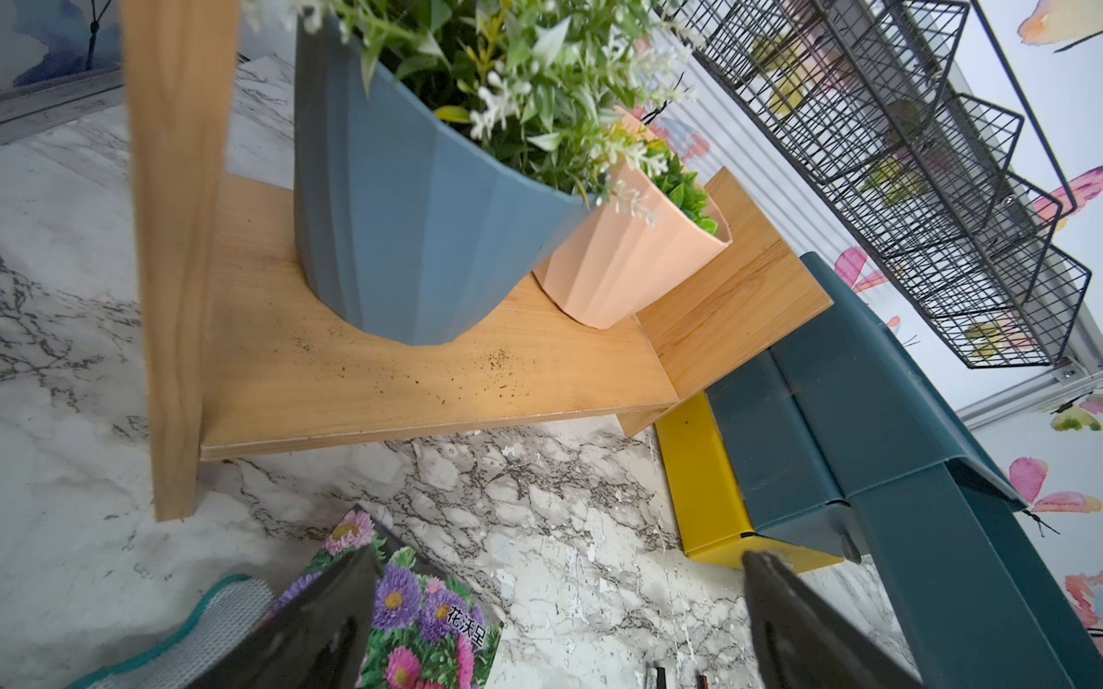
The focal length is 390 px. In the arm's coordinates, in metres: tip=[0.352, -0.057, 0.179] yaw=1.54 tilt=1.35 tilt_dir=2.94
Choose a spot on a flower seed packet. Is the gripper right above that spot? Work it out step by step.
Flower seed packet: pixel (434, 637)
Where the gripper would land: (366, 674)
Error right in the image ≈ 0.030 m
Error up in the image ≈ 0.017 m
Image right, in the arm's axes = (cos(yaw), sin(yaw)) = (cos(1.54), sin(1.54)) = (0.031, 1.000)
Image up, in the arm's axes = (-sin(yaw), cos(yaw)) = (-1.000, 0.031)
Move = error right × image right + error up × image up = 0.030 × (0.031, 1.000) + 0.017 × (-1.000, 0.031) = (-0.016, 0.031) m
Target = tip + move = (0.352, -0.057) + (-0.016, 0.031) = (0.336, -0.026) m
Length of the move = √((-0.016)² + 0.031²) = 0.035 m
Lined up (within 0.02 m)? 0.035 ≥ 0.02, so no
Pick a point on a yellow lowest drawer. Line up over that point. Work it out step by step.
Yellow lowest drawer: pixel (714, 520)
Where the gripper would land: (366, 674)
Error right in the image ≈ 0.258 m
Error up in the image ≈ 0.122 m
Image right, in the arm's axes = (cos(yaw), sin(yaw)) = (cos(1.54), sin(1.54)) = (0.031, 1.000)
Image up, in the arm's axes = (-sin(yaw), cos(yaw)) = (-1.000, 0.031)
Move = error right × image right + error up × image up = 0.258 × (0.031, 1.000) + 0.122 × (-1.000, 0.031) = (-0.114, 0.262) m
Target = tip + move = (0.352, -0.057) + (-0.114, 0.262) = (0.238, 0.205) m
Length of the move = √((-0.114)² + 0.262²) = 0.286 m
Lined up already (within 0.02 m)? 0.286 ≥ 0.02, so no
